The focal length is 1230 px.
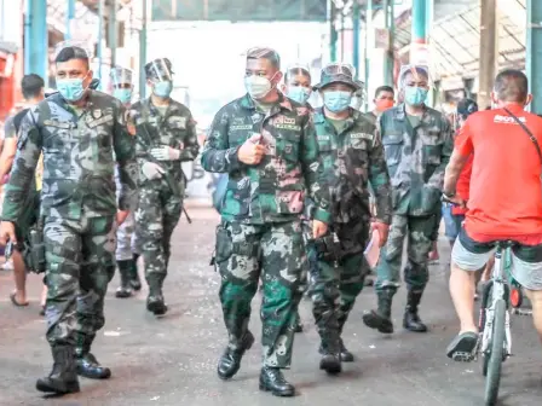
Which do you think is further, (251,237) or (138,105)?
(138,105)

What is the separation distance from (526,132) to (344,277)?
194 cm

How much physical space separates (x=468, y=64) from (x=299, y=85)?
21928mm

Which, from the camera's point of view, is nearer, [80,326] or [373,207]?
[80,326]

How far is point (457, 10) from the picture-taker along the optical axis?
1274 inches

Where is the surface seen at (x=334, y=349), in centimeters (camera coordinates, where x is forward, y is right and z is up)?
(814, 42, -97)

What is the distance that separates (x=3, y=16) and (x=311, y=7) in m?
9.05

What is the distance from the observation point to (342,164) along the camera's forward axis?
8.64m

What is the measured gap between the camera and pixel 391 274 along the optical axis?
31.6ft

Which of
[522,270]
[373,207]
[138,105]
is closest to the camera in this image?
[522,270]

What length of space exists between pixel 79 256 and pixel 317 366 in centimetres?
192

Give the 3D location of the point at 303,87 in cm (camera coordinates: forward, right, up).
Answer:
(908, 24, 85)

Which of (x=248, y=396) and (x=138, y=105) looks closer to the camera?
(x=248, y=396)

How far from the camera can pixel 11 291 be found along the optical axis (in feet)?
40.5

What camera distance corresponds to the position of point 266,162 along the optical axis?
24.3 ft

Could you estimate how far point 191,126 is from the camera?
37.3 ft

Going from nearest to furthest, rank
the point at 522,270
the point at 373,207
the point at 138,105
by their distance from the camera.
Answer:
the point at 522,270, the point at 373,207, the point at 138,105

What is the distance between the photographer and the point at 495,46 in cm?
1718

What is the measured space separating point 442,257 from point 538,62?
5.38 meters

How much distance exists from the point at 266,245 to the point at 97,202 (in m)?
1.07

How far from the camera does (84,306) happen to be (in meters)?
7.63

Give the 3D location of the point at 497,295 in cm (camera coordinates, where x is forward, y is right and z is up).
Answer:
(712, 132, -54)

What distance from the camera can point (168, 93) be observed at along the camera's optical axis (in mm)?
11245
